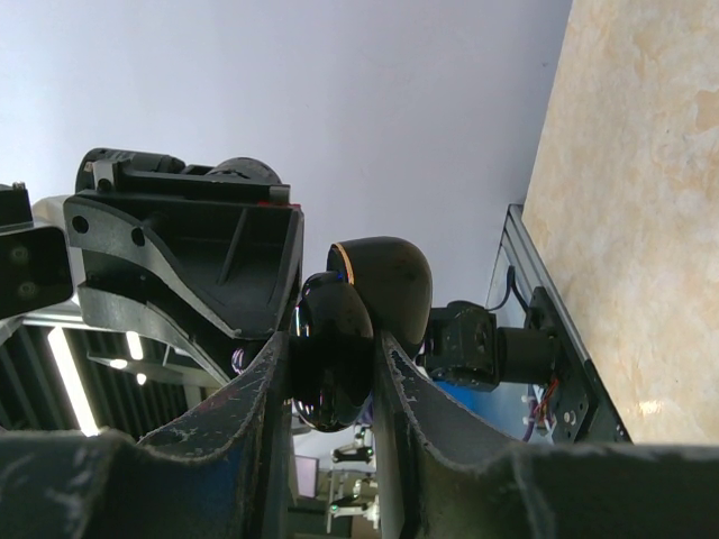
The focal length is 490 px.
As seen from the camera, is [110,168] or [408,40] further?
[408,40]

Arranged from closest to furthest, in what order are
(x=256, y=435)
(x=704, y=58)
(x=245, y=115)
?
(x=256, y=435)
(x=704, y=58)
(x=245, y=115)

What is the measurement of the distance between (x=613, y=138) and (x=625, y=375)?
217 millimetres

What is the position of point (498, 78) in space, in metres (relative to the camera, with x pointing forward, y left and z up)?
(0.677, -0.192, 0.265)

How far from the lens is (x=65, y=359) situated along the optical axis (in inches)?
115.60

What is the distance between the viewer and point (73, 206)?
7.86 inches

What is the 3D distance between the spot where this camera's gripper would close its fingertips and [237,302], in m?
0.039

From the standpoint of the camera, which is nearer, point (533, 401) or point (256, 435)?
point (256, 435)

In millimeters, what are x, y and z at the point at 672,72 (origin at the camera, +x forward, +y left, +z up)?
(371, -237, 150)

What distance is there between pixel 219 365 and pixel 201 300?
0.080 ft

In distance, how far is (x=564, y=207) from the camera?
565 millimetres

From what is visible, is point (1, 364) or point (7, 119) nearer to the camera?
point (7, 119)

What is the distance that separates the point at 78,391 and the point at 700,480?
11.884ft

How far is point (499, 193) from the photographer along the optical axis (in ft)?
2.525

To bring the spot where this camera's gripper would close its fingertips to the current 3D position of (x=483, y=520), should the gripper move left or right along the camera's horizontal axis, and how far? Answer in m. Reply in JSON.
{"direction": "right", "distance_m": 0.018}

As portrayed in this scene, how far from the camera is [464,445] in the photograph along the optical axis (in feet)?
0.228

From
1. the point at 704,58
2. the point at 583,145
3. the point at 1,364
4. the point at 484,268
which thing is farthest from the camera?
the point at 1,364

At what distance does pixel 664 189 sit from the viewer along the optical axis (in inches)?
14.63

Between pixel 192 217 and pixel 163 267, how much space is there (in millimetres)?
34

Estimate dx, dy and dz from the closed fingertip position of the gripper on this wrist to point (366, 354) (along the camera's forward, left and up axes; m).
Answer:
(-0.022, -0.009, -0.001)

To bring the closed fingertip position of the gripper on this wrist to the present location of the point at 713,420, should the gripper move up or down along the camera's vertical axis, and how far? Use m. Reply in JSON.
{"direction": "down", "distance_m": 0.073}

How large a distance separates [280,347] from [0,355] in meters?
2.920

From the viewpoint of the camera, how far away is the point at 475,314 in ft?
1.722

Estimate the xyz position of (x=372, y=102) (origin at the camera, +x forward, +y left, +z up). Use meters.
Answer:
(0.706, -0.018, 0.242)

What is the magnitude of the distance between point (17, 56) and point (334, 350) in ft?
2.726

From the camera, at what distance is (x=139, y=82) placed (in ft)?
2.325

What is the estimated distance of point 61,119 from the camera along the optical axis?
74.8 centimetres
